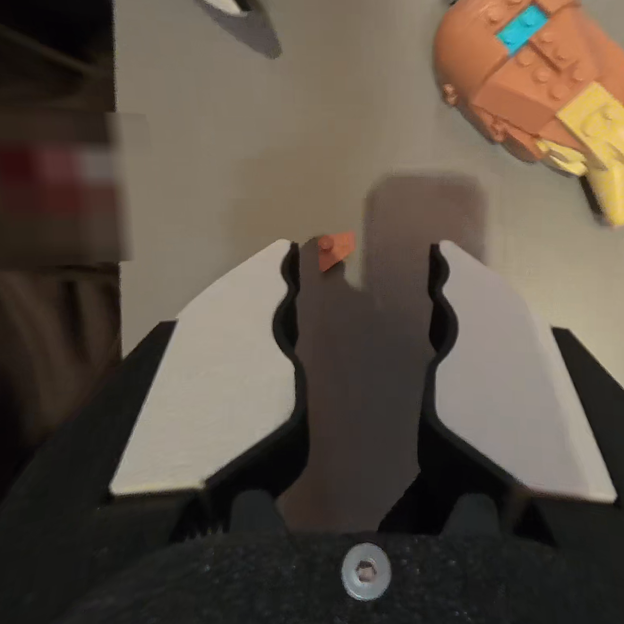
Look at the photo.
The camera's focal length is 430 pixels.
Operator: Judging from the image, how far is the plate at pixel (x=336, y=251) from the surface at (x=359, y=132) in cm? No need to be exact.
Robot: about 5 cm
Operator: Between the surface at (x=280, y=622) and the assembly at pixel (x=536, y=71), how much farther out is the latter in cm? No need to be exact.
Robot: about 8 cm
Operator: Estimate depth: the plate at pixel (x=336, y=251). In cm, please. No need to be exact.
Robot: about 18 cm
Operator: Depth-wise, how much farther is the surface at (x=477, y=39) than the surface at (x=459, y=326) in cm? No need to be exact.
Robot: about 4 cm
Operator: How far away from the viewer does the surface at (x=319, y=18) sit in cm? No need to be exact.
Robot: about 18 cm
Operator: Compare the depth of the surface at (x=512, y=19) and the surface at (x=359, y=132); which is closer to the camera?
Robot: the surface at (x=512, y=19)
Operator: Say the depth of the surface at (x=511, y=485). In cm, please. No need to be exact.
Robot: about 6 cm
